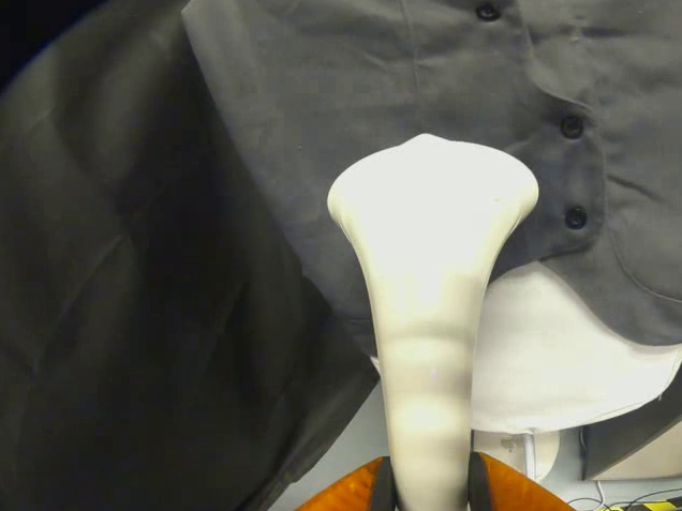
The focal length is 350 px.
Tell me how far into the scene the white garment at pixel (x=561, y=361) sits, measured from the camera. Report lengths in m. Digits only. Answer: 0.252
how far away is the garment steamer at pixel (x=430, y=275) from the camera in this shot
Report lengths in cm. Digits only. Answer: 12.8
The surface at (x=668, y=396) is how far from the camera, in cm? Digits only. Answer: 27.7
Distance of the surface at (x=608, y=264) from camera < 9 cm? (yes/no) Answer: No.
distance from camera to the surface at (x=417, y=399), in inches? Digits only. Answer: 4.5
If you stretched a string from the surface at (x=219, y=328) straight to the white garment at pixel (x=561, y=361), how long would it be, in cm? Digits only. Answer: 78.6
